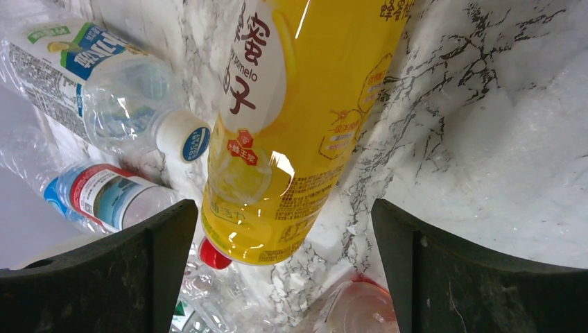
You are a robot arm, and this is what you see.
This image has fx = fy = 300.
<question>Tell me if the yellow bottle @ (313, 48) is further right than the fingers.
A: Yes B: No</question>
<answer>A</answer>
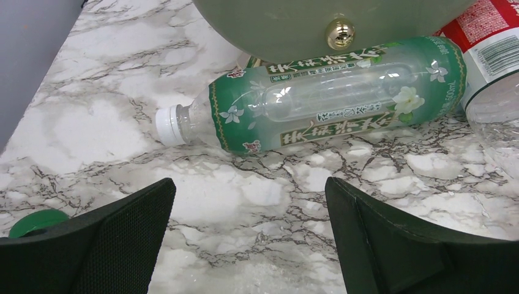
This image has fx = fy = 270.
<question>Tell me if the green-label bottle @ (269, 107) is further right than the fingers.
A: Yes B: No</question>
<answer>A</answer>
